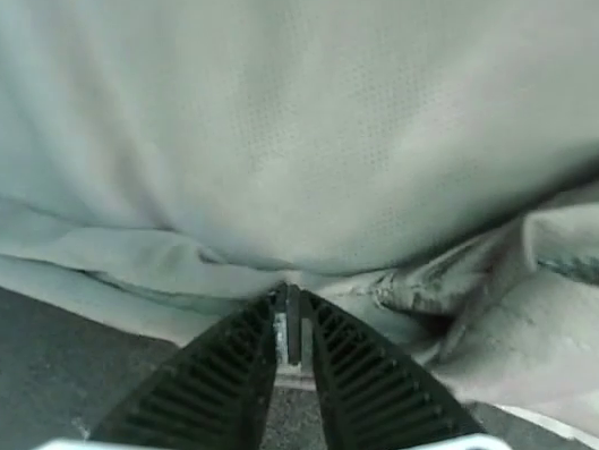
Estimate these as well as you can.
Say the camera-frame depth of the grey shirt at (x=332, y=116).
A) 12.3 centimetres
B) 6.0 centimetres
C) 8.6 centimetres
A
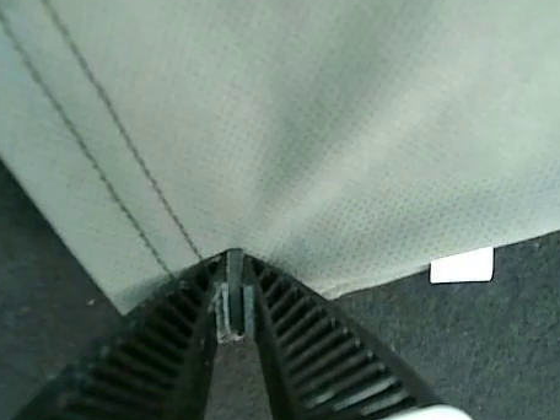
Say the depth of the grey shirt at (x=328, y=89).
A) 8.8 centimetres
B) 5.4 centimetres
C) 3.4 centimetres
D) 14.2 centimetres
D
